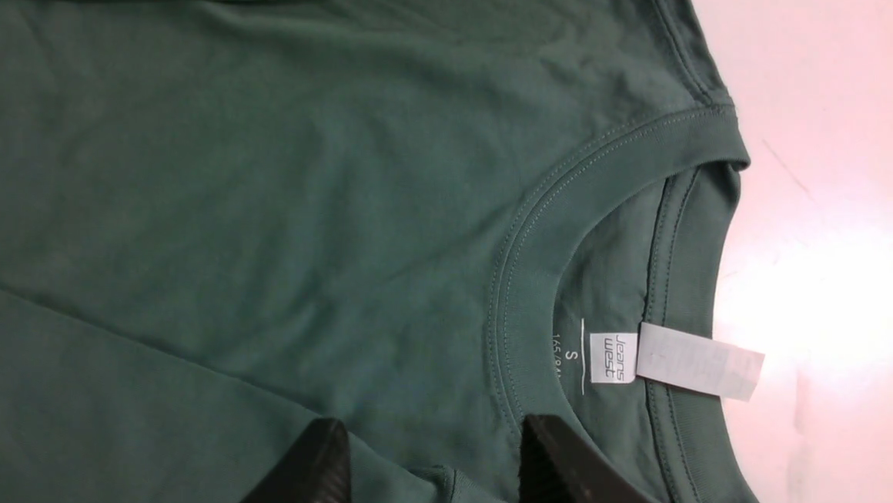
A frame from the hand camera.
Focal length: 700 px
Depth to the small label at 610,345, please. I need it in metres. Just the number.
0.281
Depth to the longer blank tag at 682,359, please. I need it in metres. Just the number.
0.279
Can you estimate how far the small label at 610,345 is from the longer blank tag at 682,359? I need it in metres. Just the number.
0.028
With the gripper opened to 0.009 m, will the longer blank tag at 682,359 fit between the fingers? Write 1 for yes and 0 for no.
0
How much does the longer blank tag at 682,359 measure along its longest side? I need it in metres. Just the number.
0.051
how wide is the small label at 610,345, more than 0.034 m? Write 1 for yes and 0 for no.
0
